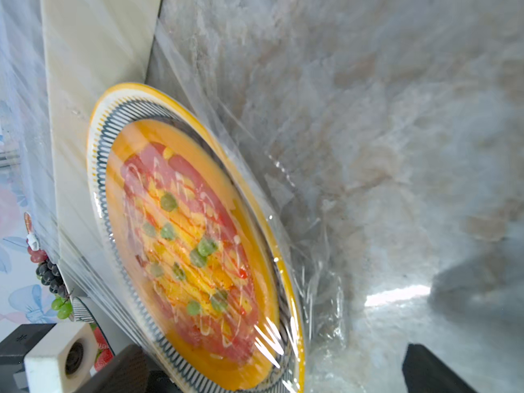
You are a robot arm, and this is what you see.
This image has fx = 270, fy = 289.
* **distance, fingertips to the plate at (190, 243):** 10.4 centimeters
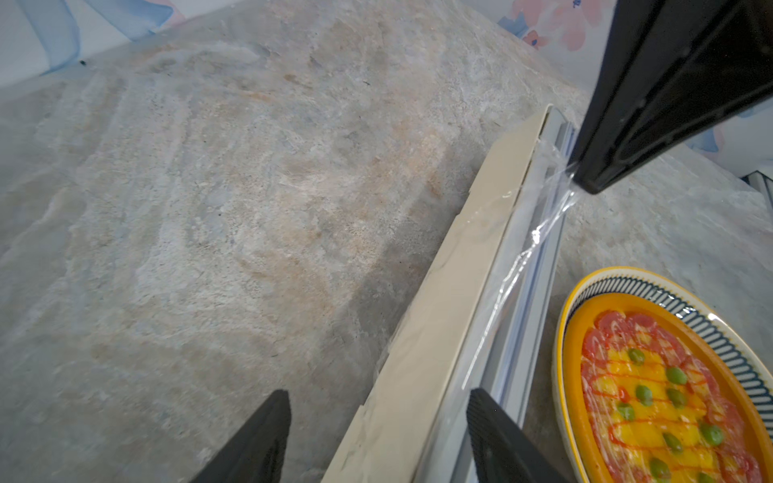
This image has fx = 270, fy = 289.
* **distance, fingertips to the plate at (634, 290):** 25.5 centimeters
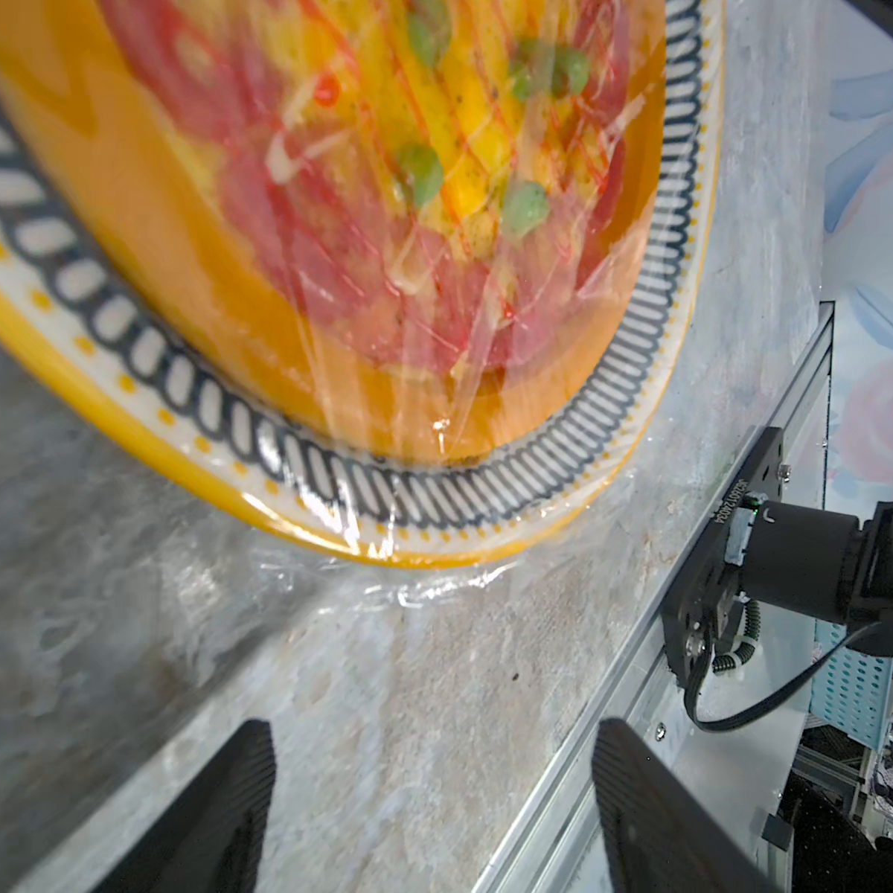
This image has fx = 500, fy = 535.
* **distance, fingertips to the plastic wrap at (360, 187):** 10.3 centimeters
